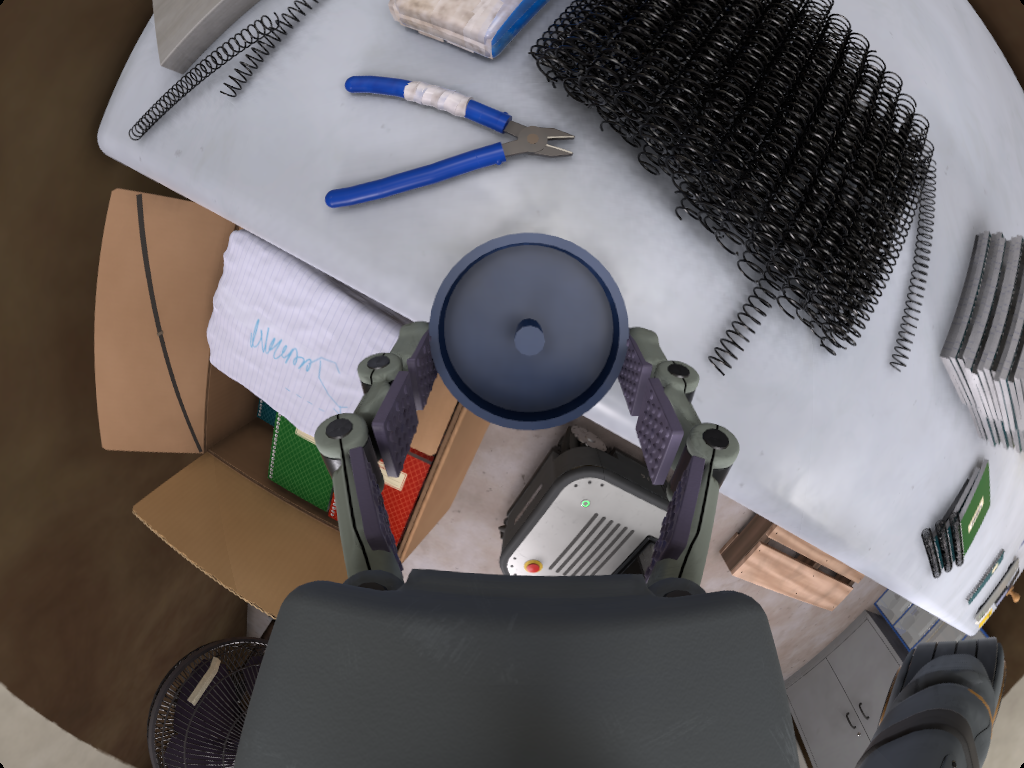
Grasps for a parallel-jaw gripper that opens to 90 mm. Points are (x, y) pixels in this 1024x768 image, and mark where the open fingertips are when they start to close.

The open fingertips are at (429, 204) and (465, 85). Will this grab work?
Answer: Yes

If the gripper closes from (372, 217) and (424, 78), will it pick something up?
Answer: Yes

